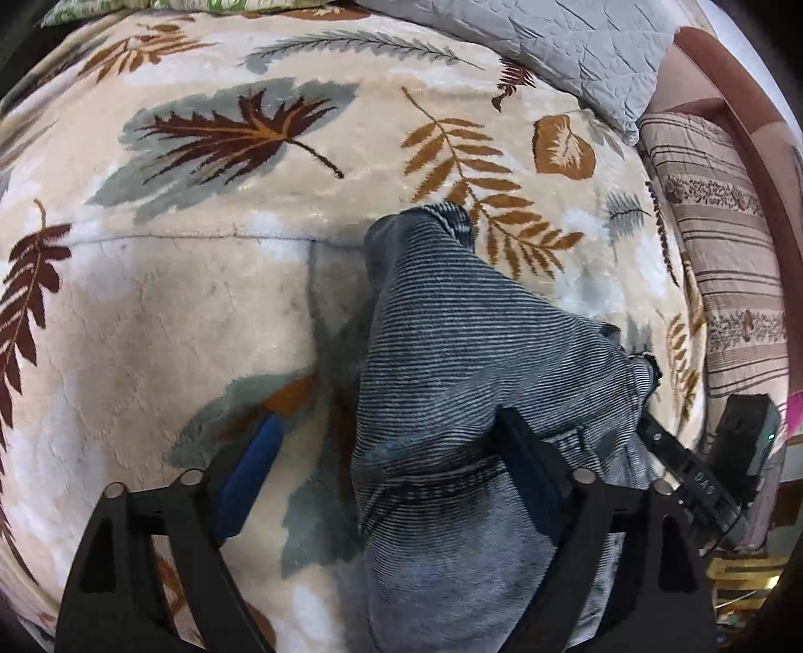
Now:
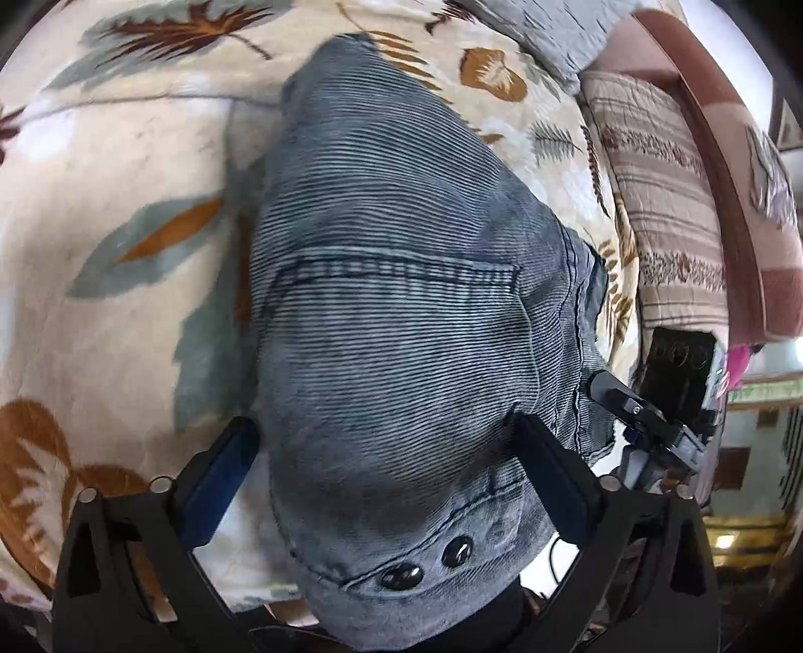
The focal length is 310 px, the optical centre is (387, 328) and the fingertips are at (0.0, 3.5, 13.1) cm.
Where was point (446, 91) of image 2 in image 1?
[525, 187]
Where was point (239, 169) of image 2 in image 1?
[329, 335]
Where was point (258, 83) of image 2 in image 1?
[334, 225]
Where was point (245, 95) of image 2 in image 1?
[322, 238]
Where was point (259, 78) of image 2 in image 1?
[333, 218]
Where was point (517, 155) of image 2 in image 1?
[596, 256]
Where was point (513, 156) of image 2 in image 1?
[593, 259]
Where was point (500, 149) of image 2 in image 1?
[580, 252]
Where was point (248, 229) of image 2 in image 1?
[346, 410]
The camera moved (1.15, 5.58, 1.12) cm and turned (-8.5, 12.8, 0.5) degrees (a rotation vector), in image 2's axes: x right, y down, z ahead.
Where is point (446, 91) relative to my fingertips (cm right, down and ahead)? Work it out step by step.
Same point in image 1: (525, 187)
Lens distortion: too large to triangulate
Depth ≈ 20.3 cm
Right of the camera ≈ 5.0 cm
Down from the camera ≈ -20.1 cm
From the fingertips = (right, down, depth) - fingertips = (5.0, -20.1, 20.3) - (0.0, 3.5, 13.1) = (5.0, -23.6, 7.2) cm
Between the fingers? no
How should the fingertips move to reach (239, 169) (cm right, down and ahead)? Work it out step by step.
Same point in image 1: (329, 335)
Lens distortion: too large to triangulate
Depth ≈ 11.3 cm
Right of the camera ≈ -6.6 cm
Down from the camera ≈ -7.1 cm
From the fingertips = (right, down, depth) - fingertips = (-6.6, -7.1, 11.3) - (0.0, 3.5, 13.1) = (-6.6, -10.6, -1.8) cm
Between the fingers? no
